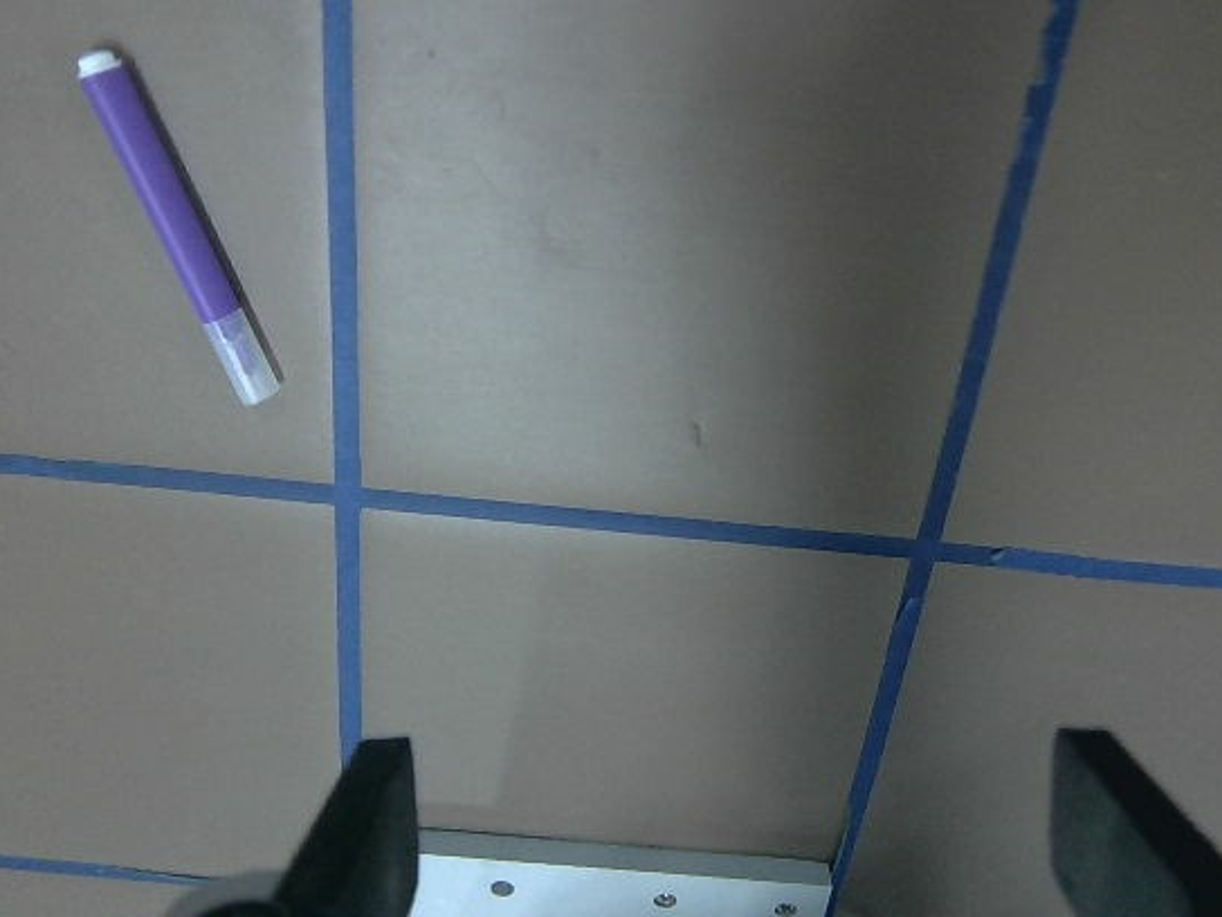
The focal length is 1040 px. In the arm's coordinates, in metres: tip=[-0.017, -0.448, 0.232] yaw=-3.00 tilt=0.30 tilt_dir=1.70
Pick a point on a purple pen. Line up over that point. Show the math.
Purple pen: pixel (108, 84)
Spot straight below the gripper: (683, 269)
Offset right in the image ≈ -0.192 m
Offset up in the image ≈ 0.073 m
Image right, in the arm's axes = (cos(yaw), sin(yaw)) = (cos(-3.00), sin(-3.00)) = (-0.990, -0.141)
Image up, in the arm's axes = (-sin(yaw), cos(yaw)) = (0.141, -0.990)
Move = offset right × image right + offset up × image up = -0.192 × (-0.990, -0.141) + 0.073 × (0.141, -0.990) = (0.200, -0.045) m
Goal = tip + move = (-0.017, -0.448) + (0.200, -0.045) = (0.183, -0.493) m
Length of the move = √(0.200² + (-0.045)²) = 0.205 m
Lined up before the move (within 0.02 m)? 0.205 ≥ 0.02, so no
